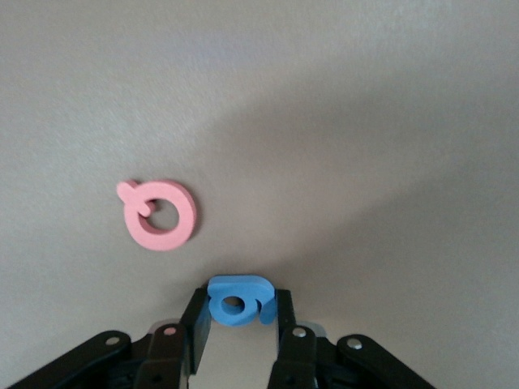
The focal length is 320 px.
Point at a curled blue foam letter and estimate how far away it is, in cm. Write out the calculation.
Location: (255, 291)
Edges: (209, 301), (275, 299)
Span in pixels = √((275 − 209)² + (301 − 299)²) = 66 px
True span ≈ 3.1 cm
Distance = focal length × true span ÷ span in pixels = 320 × 3.1 ÷ 66 = 15.0 cm
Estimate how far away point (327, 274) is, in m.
0.16
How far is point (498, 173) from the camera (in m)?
0.14
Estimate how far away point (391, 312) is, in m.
0.16
